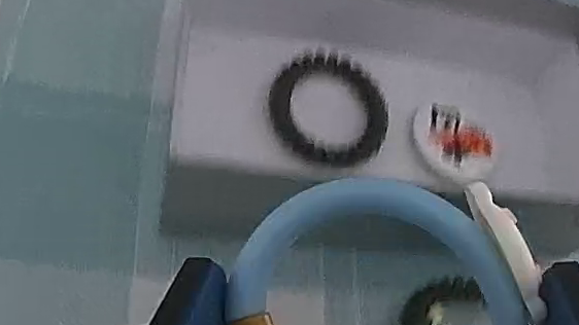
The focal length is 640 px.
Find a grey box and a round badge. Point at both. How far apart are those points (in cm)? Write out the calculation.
Grey box: pixel (532, 62), depth ≈ 30.7 cm
Round badge: pixel (451, 140), depth ≈ 28.0 cm
Offset in the image plane ≈ 5.7 cm
Depth offset = 30.7 - 28.0 = 2.7 cm
Total distance = sqrt(offset in the image plane^2 + depth offset^2) = sqrt(5.7^2 + 2.7^2) = 6.3 cm
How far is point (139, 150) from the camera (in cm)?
23.2
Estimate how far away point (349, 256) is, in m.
0.243
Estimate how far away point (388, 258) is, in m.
0.249
